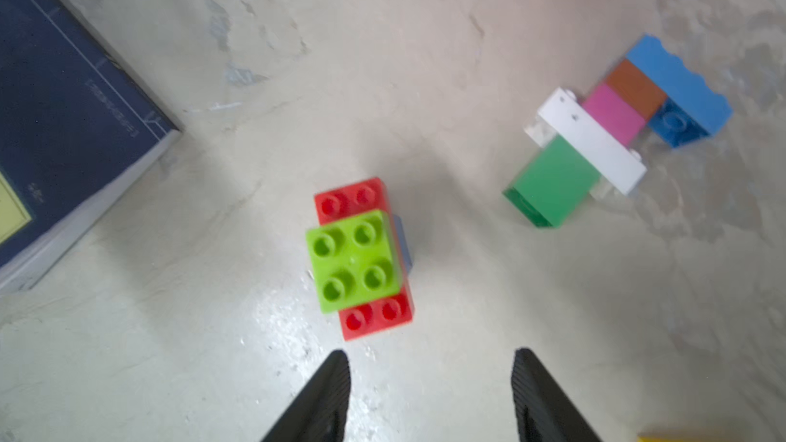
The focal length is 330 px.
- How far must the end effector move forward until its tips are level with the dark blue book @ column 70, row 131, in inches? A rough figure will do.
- 5 in
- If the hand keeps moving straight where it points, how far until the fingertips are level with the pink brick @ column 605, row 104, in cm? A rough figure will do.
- 12 cm
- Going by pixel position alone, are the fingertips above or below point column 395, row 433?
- above
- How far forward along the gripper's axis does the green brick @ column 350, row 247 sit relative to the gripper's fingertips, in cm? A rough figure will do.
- 4 cm
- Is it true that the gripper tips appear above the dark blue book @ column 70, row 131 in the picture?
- no
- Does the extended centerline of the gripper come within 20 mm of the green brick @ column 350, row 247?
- no
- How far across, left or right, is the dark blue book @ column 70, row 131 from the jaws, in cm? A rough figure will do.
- 23 cm left
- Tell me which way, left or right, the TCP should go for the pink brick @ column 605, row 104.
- right
